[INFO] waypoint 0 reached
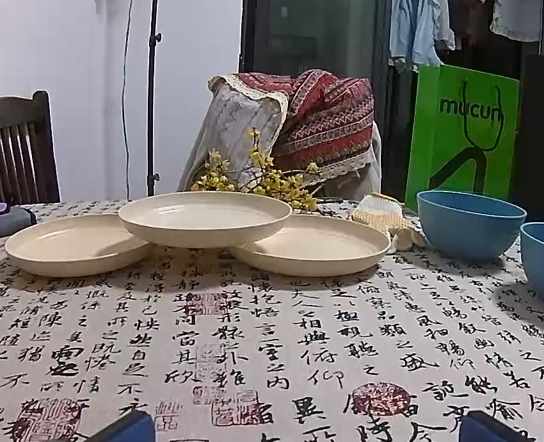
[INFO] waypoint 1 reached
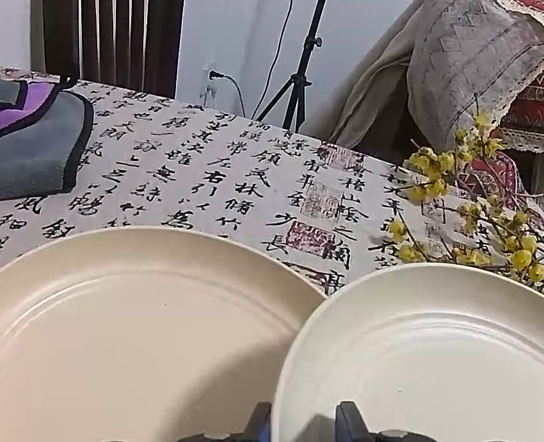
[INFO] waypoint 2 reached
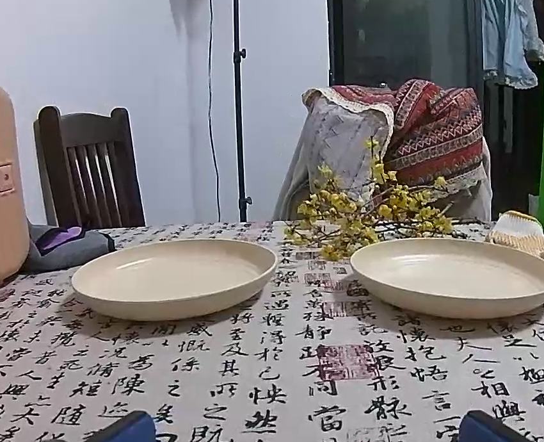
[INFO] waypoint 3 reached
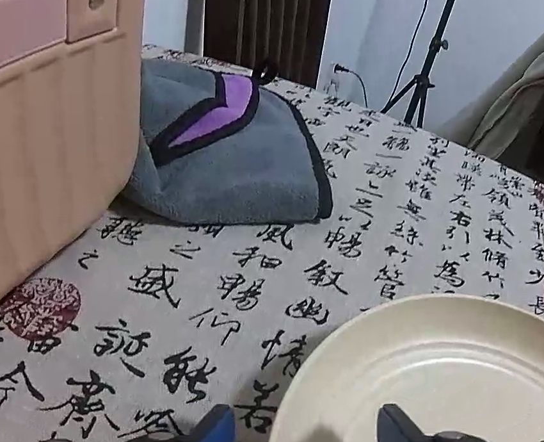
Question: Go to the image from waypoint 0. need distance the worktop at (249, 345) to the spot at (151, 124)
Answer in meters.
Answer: About 1.71m apart.

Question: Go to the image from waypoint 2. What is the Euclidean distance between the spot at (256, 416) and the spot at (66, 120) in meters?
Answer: 0.89m or so.

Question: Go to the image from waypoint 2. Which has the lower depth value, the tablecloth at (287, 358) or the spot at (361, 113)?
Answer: The tablecloth at (287, 358), it seems.

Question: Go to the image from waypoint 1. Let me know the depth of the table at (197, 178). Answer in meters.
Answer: 0.37m from the camera.

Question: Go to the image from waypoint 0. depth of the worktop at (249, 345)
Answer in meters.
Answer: 0.37m or so.

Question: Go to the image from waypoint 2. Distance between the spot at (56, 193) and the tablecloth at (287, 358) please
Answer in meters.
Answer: The distance is about 0.76m.

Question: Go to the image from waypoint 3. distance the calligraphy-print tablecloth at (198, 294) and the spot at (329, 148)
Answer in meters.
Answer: Close to 0.18m.

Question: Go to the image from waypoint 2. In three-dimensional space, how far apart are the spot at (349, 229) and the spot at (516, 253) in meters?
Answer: Estimated: 0.20m.

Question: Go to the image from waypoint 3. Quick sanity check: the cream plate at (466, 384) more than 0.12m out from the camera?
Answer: Yep.

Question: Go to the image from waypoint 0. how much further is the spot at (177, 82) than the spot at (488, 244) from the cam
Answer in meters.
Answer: Just about 1.43m.

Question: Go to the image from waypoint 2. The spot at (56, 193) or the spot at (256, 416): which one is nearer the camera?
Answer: It looks like the spot at (256, 416) is nearer.

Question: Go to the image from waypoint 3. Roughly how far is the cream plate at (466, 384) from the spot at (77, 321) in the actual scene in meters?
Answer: I get 0.18m.

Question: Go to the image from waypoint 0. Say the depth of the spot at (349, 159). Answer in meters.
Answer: The spot at (349, 159) sits about 1.37m away.

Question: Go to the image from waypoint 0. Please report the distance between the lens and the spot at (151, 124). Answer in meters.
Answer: 1.92m, roughly.

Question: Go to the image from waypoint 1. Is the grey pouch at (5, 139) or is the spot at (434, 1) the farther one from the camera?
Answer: I think the spot at (434, 1).

